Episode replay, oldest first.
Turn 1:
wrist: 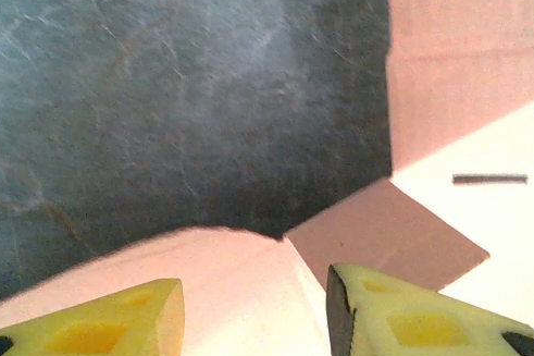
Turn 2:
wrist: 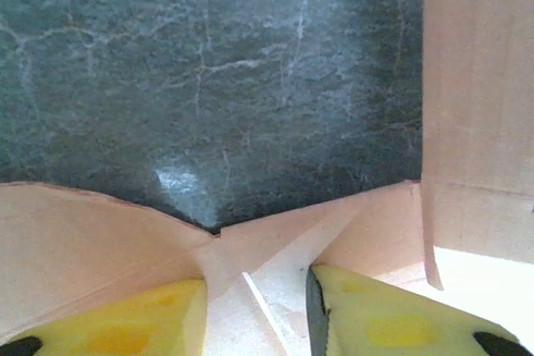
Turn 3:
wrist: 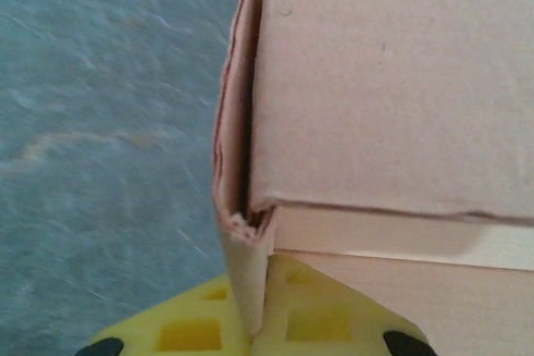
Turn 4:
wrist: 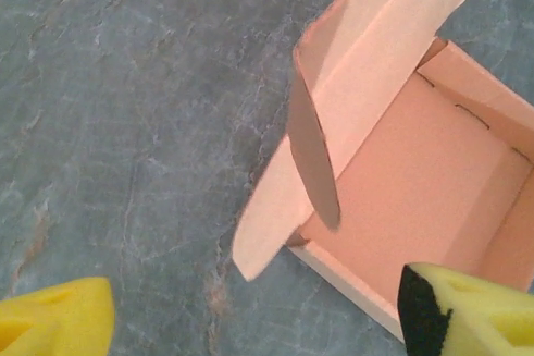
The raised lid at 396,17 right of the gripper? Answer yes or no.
yes

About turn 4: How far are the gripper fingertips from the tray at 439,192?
207mm

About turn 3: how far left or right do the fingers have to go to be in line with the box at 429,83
22mm to the right

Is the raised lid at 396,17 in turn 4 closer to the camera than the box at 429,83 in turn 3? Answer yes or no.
no

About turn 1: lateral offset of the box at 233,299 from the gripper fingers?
9mm to the left

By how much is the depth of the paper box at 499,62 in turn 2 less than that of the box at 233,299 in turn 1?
114mm

